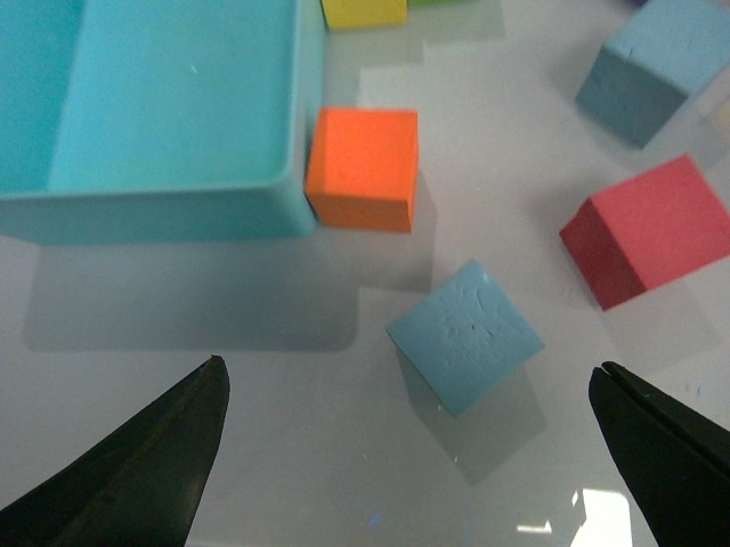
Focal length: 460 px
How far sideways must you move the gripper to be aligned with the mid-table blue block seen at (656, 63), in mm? 161 mm right
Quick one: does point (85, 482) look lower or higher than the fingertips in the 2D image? lower
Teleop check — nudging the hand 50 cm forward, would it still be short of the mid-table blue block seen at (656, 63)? no
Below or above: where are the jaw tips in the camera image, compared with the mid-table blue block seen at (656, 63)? below
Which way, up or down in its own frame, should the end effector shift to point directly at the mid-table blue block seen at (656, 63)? up
